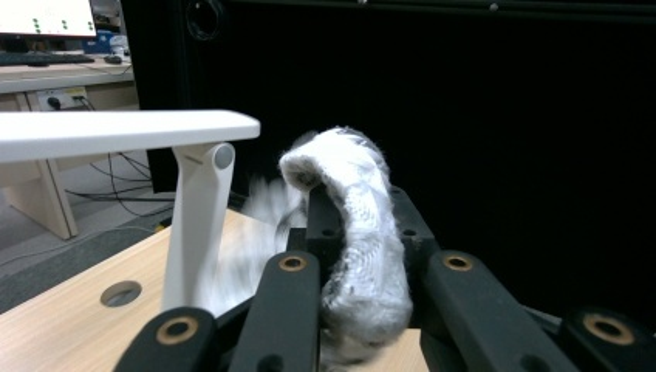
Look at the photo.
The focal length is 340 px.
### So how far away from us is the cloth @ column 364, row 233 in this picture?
approximately 7.8 cm

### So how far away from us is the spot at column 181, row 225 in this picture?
approximately 20.3 cm

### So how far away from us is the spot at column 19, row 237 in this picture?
approximately 155.0 cm

